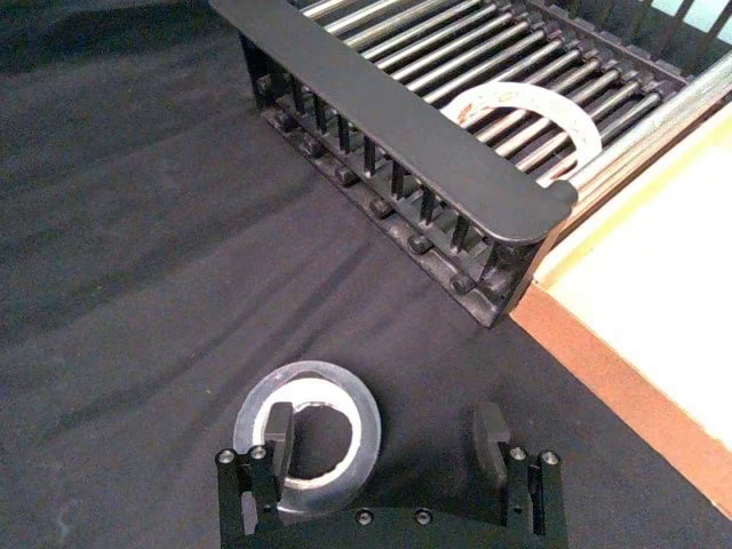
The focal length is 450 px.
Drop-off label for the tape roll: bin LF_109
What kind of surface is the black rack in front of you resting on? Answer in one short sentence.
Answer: It is resting on a surface covered with dark cloth.
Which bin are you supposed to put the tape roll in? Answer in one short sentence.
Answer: The tape roll should go in bin LF_109.
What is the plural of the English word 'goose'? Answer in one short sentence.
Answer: The plural of 'goose' is 'geese'.
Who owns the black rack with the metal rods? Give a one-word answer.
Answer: Unknown
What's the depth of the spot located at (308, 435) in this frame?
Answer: 20.5 cm
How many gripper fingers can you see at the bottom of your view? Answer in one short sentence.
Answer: I can see two gripper fingers.
